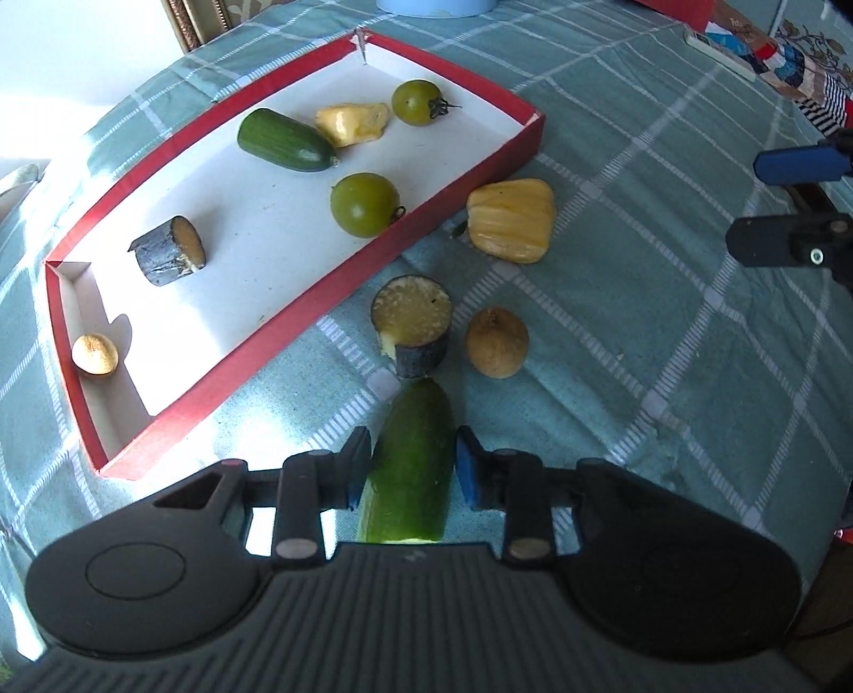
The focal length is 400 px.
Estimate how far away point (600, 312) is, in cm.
19.4
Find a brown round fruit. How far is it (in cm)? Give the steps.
Position in the image: (497, 343)
Edges: (485, 375), (507, 309)
Apparent size = √((507 - 485)² + (375 - 309)²) = 70 px
Actual size ≈ 3.0 cm
Distance = focal length × actual size / apparent size = 400 × 3.0 / 70 = 17.1 cm
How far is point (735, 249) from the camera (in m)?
0.110
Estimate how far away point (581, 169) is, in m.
0.233
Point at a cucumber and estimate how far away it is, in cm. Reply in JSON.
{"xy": [282, 140], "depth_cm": 21.5}
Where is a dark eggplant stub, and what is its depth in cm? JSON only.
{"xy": [412, 325], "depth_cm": 16.0}
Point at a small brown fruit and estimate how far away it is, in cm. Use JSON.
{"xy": [95, 355], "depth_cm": 17.0}
